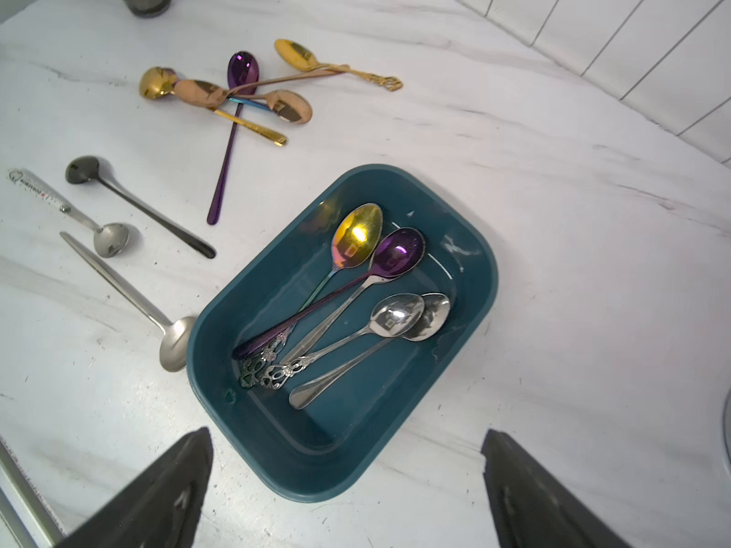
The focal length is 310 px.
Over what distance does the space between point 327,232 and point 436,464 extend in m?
0.223

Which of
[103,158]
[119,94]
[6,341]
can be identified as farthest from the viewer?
[119,94]

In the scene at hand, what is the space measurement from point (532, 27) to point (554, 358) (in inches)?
16.16

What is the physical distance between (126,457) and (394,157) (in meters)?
0.388

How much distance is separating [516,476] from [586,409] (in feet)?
0.904

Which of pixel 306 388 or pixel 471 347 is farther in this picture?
pixel 471 347

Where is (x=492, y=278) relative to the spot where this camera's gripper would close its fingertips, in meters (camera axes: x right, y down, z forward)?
(0.108, -0.047, 0.162)

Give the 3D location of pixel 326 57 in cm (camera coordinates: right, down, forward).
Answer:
(-5.2, -26.6, 40.2)

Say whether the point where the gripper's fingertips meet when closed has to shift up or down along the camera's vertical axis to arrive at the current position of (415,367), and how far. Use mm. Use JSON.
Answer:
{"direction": "down", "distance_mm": 30}

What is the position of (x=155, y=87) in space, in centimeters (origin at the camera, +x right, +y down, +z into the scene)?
(-25.9, -21.4, 36.0)

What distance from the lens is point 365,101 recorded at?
1.260 ft

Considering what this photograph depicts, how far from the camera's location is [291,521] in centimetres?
25.6

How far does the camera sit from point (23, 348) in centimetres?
28.0

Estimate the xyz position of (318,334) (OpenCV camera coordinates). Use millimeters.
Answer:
(-47, 54, 295)

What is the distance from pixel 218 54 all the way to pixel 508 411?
519 mm

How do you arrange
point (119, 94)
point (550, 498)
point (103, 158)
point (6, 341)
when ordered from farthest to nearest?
point (119, 94) > point (103, 158) > point (6, 341) > point (550, 498)

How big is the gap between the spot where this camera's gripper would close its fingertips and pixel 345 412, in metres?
0.197

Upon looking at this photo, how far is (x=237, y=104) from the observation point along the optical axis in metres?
0.373

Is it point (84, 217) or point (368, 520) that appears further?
point (84, 217)

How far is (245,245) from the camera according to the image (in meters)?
0.322

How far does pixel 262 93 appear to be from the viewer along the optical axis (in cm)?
38.0

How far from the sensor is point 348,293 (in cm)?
31.1

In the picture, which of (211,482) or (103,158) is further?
(103,158)

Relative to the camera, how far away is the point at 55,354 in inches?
11.05

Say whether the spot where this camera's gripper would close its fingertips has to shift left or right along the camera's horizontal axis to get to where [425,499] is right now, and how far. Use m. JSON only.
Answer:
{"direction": "right", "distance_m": 0.057}

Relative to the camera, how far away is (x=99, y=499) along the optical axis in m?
0.251

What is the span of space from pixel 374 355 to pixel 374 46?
373 millimetres
